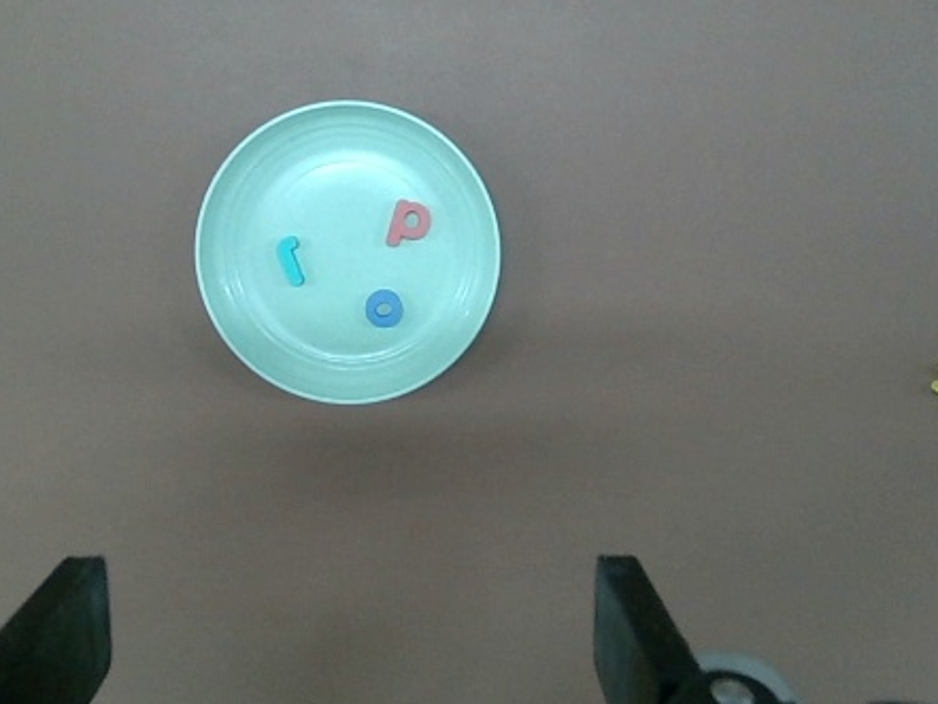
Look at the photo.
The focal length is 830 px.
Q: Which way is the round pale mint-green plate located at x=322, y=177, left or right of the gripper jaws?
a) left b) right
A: a)
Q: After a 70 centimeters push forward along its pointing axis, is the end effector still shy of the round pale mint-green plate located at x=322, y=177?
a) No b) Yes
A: a)
